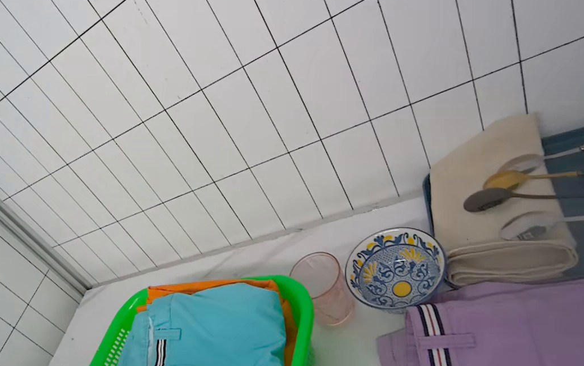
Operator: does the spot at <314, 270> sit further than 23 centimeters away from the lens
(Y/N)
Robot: Y
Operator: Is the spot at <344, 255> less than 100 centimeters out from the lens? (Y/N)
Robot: Y
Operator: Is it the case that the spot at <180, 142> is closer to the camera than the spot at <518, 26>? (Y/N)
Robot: N
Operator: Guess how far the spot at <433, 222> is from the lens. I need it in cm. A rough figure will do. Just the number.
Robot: 59
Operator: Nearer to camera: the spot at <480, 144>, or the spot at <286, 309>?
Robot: spot at <286, 309>
